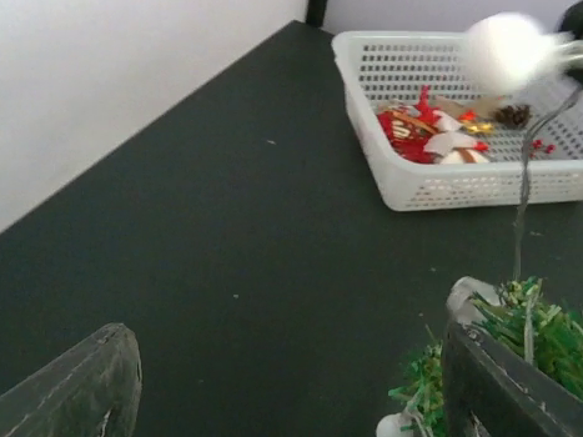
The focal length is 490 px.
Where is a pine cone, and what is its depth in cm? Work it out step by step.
Pixel: (514, 116)
Opposite edges: (494, 117), (529, 117)
Size in pixels = 529 - 494 = 35 px
Real size ≈ 4.7 cm
Distance from the camera = focal length × real size / size in pixels = 490 × 4.7 / 35 = 65.8 cm
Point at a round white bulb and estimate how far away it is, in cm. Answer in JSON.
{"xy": [395, 428], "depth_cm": 19.7}
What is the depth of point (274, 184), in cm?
57.3
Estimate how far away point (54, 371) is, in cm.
7.2
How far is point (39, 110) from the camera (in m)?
0.459
